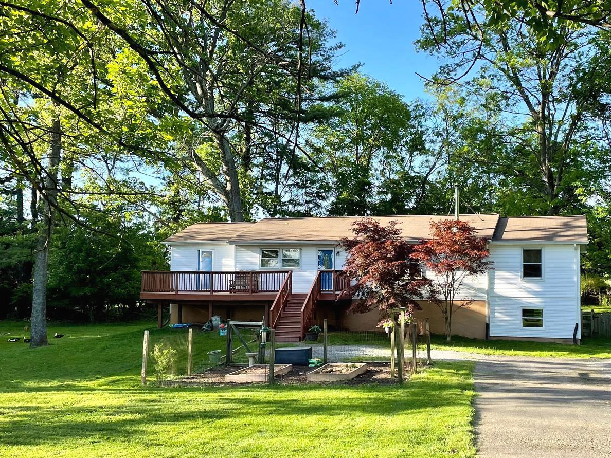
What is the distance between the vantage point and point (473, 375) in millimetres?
11774

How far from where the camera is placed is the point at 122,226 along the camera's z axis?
3.76m

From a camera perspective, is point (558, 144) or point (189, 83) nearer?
point (189, 83)

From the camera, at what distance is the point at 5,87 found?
446 cm

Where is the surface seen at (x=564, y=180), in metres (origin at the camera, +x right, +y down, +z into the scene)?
(13.19, -2.47, 27.35)

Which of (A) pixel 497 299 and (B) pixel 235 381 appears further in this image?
(A) pixel 497 299

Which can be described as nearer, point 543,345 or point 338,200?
point 543,345

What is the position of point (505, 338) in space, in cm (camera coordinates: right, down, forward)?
(781, 427, 2089)

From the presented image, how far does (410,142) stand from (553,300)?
16.2 meters

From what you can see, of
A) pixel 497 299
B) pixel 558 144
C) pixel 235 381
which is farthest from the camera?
pixel 558 144

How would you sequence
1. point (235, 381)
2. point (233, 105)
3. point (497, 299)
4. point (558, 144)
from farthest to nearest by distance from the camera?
point (558, 144)
point (497, 299)
point (235, 381)
point (233, 105)

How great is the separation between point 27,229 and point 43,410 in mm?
22314

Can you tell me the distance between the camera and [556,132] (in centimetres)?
2836

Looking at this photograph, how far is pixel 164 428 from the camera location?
7.60 m

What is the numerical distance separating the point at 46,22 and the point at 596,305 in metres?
37.9

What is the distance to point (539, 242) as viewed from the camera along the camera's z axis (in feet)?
67.2

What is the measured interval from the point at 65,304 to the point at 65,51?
30838mm

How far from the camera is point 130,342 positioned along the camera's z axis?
66.5 ft

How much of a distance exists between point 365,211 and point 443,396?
23.8 metres

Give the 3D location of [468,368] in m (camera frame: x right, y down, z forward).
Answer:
(3.88, 3.31, 12.79)

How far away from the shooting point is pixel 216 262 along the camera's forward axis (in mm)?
24708

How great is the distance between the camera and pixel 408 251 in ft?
51.3

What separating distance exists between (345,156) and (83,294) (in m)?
17.5
